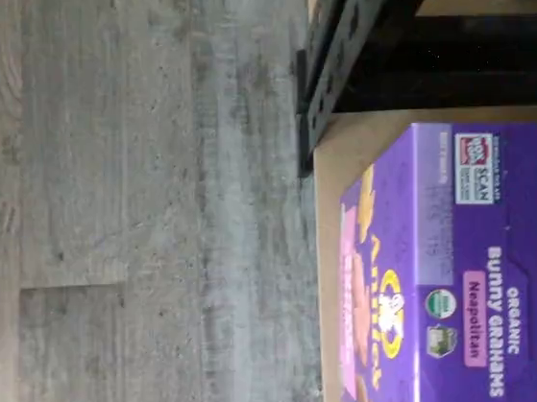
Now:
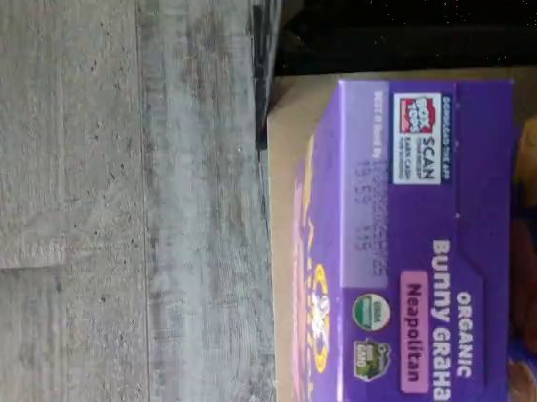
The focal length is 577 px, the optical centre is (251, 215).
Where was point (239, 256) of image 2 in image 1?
[283, 274]
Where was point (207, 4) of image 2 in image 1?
[255, 50]
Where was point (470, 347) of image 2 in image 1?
[518, 331]
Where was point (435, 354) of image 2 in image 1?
[491, 336]
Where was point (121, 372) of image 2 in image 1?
[177, 381]
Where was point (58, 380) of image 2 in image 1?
[120, 387]
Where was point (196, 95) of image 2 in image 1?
[244, 129]
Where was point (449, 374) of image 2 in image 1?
[502, 352]
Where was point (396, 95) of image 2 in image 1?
[457, 135]
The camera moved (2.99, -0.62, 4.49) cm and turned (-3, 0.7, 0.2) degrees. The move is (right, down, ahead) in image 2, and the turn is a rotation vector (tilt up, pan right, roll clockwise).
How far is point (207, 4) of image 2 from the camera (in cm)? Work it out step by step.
Same point in image 1: (255, 50)
Lens distortion: small
With the camera's turn undone = (255, 50) rotated by (3, -0.7, -0.2) degrees = (247, 17)
Shift in x = 247 - 207 = 40 px
Pixels from centre = 247 - 251 = -4 px
Depth = (focal length * move right - pixels from centre * move ahead) / shift = (577 * 2.99 - (-4) * 4.49) / 40 = (1725.23 - (-17.96)) / 40 = 1743.19 / 40 = 43.6 cm
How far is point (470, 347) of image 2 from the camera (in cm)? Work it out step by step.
Same point in image 1: (518, 331)
Lens distortion: small
With the camera's turn undone = (518, 331) rotated by (3, -0.7, -0.2) degrees = (507, 298)
Shift in y = 298 - 347 = -49 px
Pixels from centre = 298 - 215 = 83 px
Depth = (focal length * move down - pixels from centre * move ahead) / shift = (577 * (-0.62) - 83 * 4.49) / (-49) = (-357.74 - 372.67) / (-49) = -730.41 / (-49) = 14.9 cm
